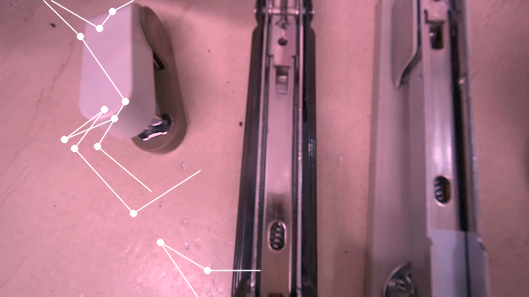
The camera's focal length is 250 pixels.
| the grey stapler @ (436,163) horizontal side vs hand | Right |
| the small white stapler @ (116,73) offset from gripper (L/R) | Left: 6 cm |
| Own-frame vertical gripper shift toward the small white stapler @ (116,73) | Up |
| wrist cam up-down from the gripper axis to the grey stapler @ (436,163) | Up: 5 cm |
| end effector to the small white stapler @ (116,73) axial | 4 cm |
